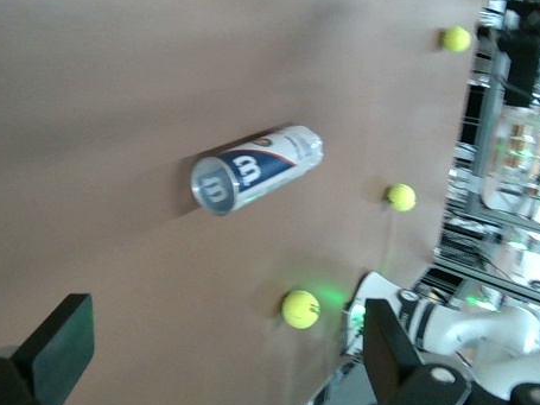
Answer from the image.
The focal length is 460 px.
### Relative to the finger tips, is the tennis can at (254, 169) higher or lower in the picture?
higher

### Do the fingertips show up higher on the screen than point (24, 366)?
yes

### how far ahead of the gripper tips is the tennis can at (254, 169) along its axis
432 millimeters

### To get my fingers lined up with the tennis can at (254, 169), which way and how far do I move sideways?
5 millimeters right

